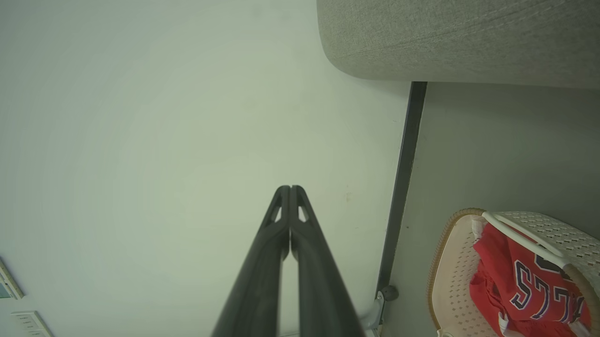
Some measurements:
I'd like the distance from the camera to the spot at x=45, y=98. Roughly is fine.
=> 460 millimetres.
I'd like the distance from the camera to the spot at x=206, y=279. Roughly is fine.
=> 771 millimetres.
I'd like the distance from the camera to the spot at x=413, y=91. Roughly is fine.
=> 621 millimetres.
